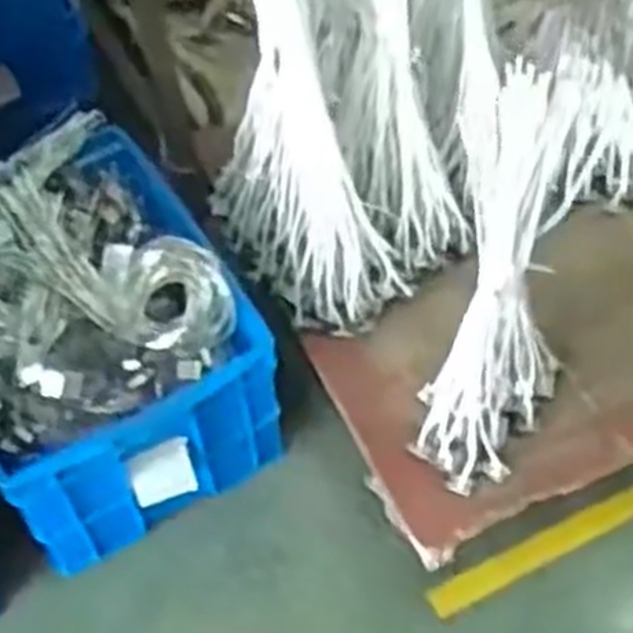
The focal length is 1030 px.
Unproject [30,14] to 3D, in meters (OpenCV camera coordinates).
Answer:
(-0.462, -0.488, 1.672)

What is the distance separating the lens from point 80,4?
5.880 feet

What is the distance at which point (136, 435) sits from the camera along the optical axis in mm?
1388

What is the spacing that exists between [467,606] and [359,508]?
0.717 feet

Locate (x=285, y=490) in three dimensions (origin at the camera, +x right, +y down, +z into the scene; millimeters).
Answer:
(-48, 269, 1592)

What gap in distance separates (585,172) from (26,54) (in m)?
0.935

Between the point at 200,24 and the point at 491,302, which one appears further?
the point at 200,24

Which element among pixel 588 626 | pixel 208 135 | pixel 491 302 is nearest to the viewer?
pixel 491 302

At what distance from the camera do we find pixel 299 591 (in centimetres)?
153.3

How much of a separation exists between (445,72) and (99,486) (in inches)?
31.14

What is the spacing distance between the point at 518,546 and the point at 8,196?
88.5cm

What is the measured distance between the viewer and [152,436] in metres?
1.392

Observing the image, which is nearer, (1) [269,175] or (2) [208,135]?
(1) [269,175]

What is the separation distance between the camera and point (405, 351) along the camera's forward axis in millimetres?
1568

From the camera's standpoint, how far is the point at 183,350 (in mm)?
1383

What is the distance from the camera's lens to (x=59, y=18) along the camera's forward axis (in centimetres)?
171.8

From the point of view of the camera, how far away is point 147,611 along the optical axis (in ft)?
4.926

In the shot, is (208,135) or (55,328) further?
(208,135)

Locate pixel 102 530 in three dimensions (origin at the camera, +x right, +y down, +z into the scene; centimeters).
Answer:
(-30.9, 30.9, 149.1)

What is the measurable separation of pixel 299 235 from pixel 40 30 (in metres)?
0.588

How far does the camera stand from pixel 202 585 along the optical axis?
1526 millimetres

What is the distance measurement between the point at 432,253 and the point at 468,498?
0.381 meters

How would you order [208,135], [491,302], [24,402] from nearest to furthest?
[491,302]
[24,402]
[208,135]
